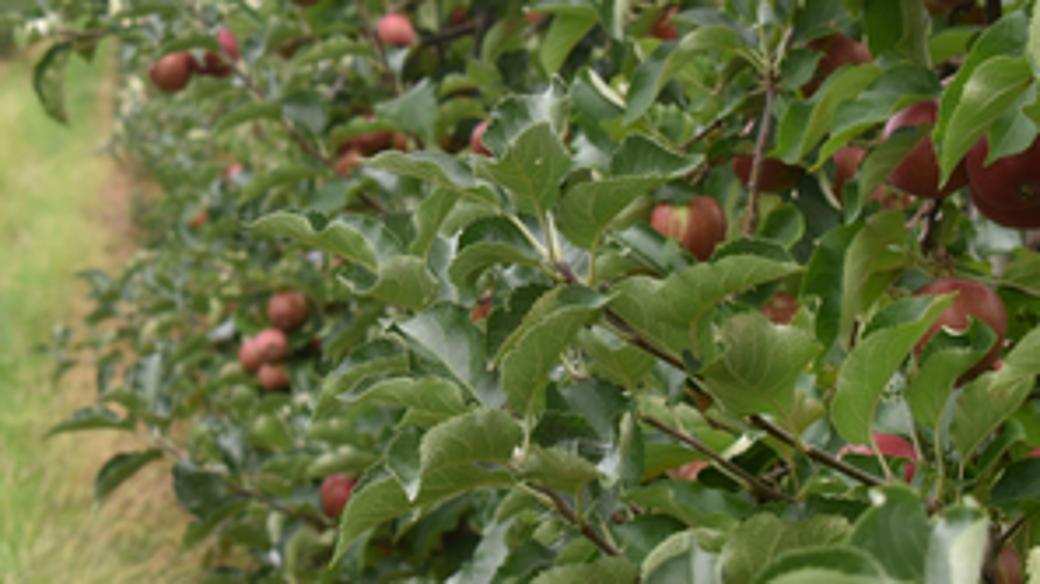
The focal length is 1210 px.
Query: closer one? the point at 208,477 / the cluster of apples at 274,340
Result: point at 208,477
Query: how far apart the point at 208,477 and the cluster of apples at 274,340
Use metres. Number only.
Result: 0.282
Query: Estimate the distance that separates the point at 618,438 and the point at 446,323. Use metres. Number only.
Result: 0.126
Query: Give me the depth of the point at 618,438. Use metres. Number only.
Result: 0.718
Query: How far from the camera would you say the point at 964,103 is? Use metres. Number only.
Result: 0.607
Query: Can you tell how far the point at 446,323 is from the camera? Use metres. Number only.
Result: 0.701
